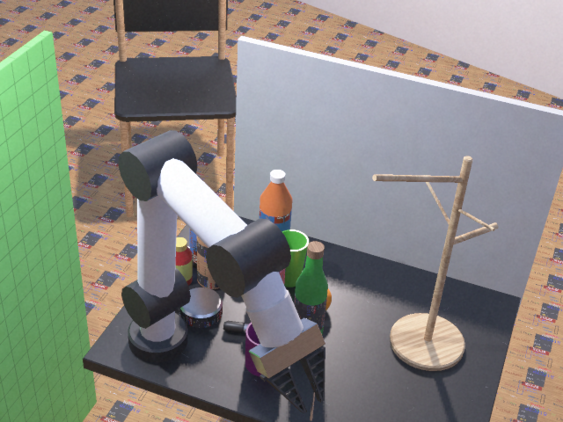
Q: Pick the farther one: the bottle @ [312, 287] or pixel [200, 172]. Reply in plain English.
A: Pixel [200, 172] lies farther out.
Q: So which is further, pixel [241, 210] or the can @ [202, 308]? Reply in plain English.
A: Pixel [241, 210] is deeper.
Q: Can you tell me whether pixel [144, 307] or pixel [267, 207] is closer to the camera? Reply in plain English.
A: Pixel [144, 307] is closest.
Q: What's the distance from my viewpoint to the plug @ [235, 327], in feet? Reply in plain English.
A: About 5.5 feet.
